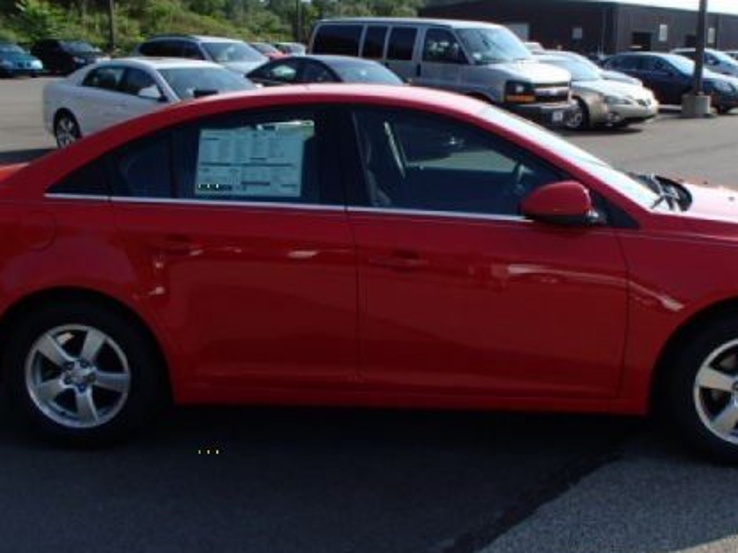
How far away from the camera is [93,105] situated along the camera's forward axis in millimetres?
13775

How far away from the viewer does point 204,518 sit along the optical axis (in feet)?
12.4

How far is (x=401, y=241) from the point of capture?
408cm

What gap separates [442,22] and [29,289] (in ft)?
44.1

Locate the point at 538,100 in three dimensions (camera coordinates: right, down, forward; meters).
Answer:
(2.84, -2.96, 16.11)

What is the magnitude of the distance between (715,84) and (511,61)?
35.7 feet

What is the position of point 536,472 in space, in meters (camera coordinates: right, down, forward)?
(0.72, 0.84, 4.15)

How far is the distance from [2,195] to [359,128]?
1.63 metres

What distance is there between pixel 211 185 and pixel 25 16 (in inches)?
2211

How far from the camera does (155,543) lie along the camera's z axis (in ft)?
11.8

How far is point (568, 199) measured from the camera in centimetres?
394

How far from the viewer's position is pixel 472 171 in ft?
14.3

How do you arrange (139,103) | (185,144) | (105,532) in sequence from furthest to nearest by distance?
1. (139,103)
2. (185,144)
3. (105,532)

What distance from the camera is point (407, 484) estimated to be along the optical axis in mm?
4036

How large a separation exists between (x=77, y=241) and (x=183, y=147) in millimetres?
618

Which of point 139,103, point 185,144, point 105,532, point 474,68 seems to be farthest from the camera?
point 474,68

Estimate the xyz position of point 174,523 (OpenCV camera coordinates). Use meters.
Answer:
(-0.74, 0.94, 3.75)

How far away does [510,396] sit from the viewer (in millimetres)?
4177

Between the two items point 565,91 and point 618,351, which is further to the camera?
point 565,91

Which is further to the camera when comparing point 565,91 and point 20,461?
point 565,91

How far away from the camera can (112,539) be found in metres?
3.64

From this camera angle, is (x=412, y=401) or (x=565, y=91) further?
(x=565, y=91)

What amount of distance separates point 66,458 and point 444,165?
6.95ft
